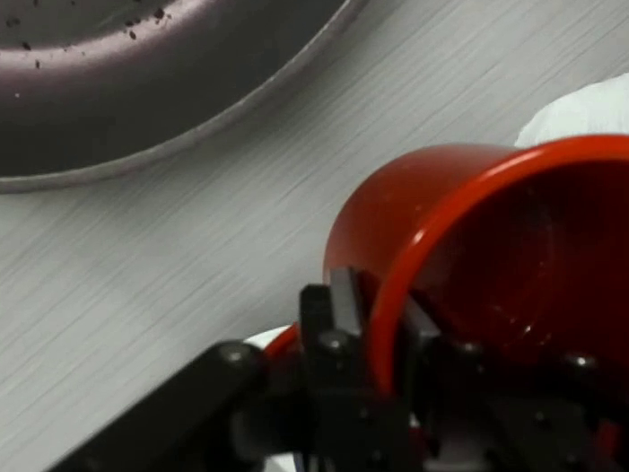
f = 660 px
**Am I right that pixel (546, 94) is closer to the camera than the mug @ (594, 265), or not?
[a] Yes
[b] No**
b

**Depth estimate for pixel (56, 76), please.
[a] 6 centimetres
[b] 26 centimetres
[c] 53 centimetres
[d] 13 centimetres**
b

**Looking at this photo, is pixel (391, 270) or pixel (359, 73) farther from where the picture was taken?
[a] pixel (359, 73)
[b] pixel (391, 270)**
a

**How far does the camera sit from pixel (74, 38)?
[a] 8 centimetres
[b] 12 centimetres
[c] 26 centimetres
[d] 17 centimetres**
c

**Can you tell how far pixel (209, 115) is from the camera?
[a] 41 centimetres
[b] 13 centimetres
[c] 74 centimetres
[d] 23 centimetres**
d

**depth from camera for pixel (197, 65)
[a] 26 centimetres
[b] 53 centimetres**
a

